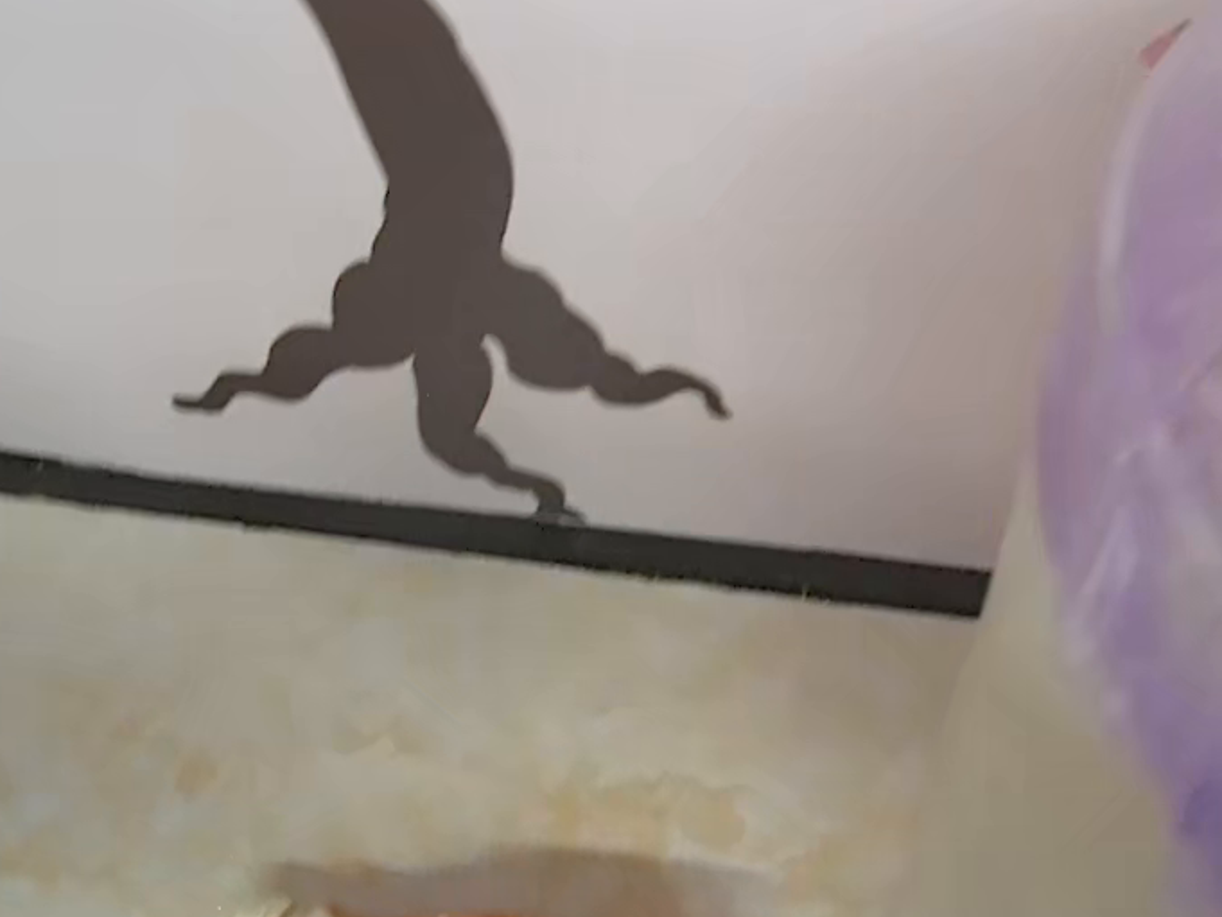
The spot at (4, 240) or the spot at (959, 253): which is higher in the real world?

Of the spot at (4, 240) and the spot at (959, 253), the spot at (959, 253) is higher.

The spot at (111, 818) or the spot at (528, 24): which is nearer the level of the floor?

Of the spot at (111, 818) and the spot at (528, 24), the spot at (111, 818) is lower.

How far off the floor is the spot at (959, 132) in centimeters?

Relative to the floor, the height of the spot at (959, 132) is 16.8cm.

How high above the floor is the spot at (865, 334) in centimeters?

Relative to the floor, the height of the spot at (865, 334) is 8.5cm.

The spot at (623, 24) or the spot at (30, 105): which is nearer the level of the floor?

The one that's lower is the spot at (30, 105).

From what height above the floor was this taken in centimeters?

The lens's height over the floor is 41.5cm.

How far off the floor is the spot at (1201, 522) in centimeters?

Measured up from the floor, the spot at (1201, 522) is at 29.9cm.

